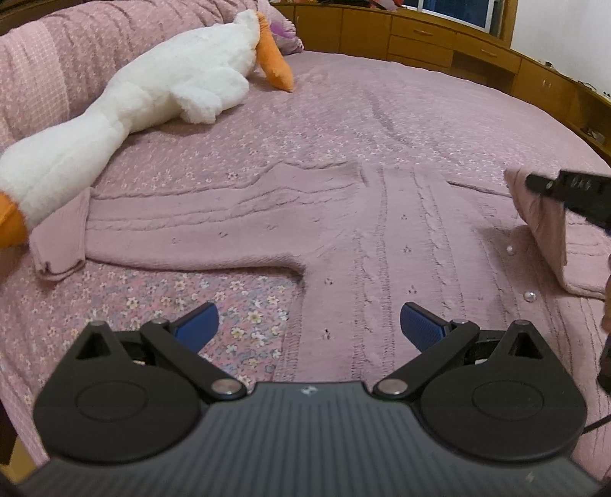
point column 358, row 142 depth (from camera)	18 inches
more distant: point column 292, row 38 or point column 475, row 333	point column 292, row 38
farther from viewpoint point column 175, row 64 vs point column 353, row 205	point column 175, row 64
